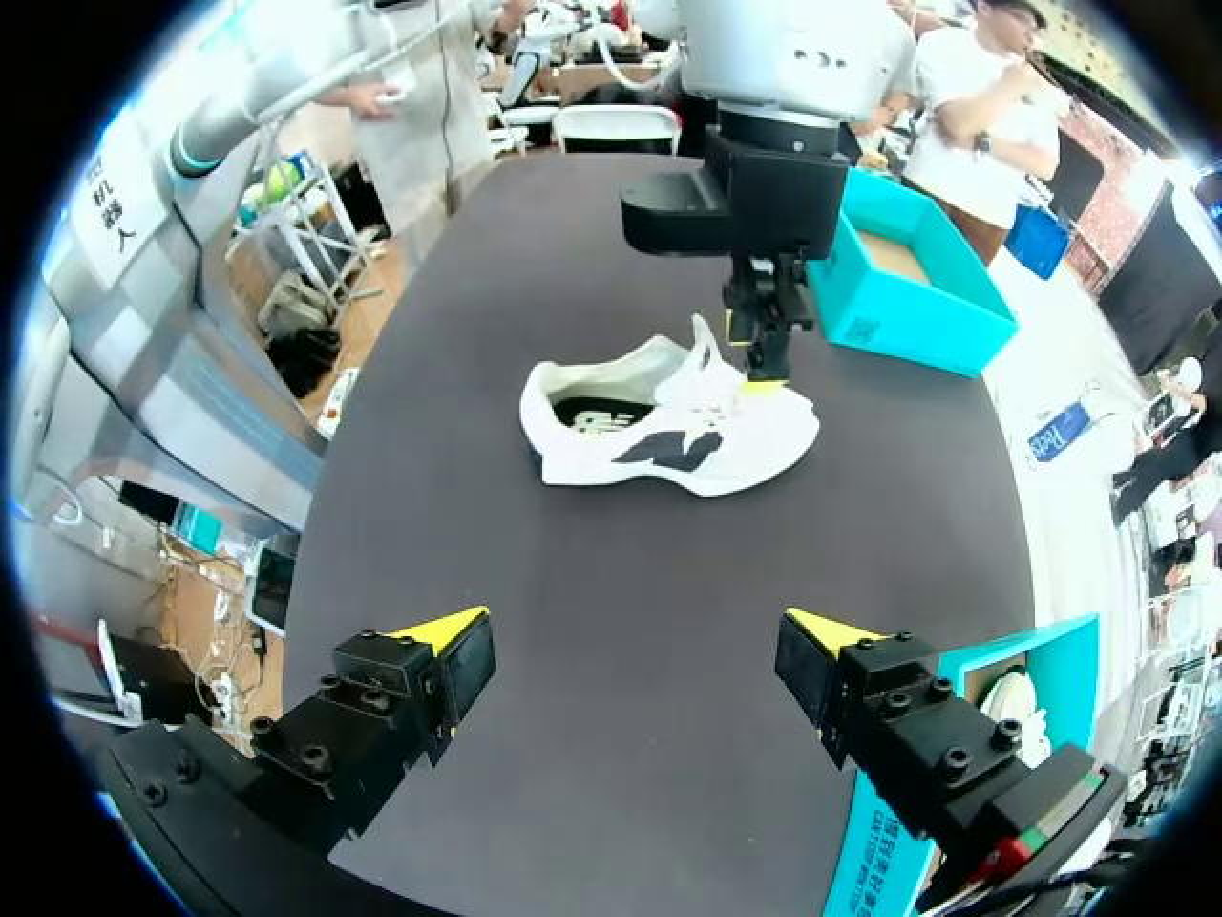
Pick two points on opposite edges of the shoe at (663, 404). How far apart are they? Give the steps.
True size ≈ 14.4 cm
Edge pixels: (645, 345), (691, 491)
Apparent size = √((691 − 645)² + (491 − 345)²) = 153 px
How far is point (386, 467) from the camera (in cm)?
40.0
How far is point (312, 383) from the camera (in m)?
1.338
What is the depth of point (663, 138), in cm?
106.5
